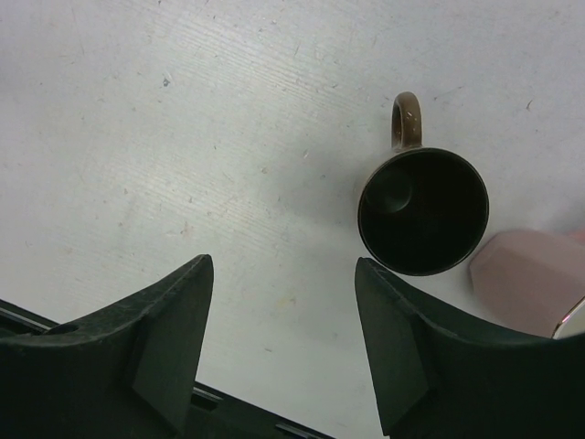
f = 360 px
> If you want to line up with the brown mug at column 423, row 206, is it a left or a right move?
right
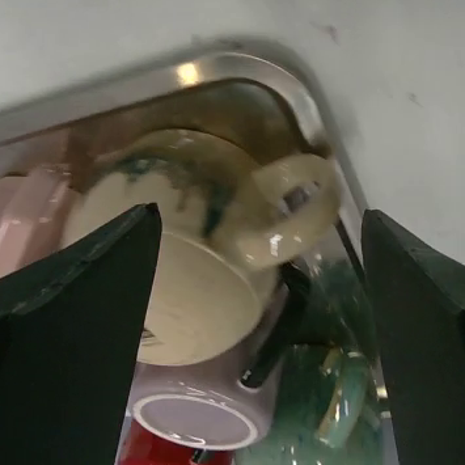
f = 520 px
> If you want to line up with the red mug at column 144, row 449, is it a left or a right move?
left
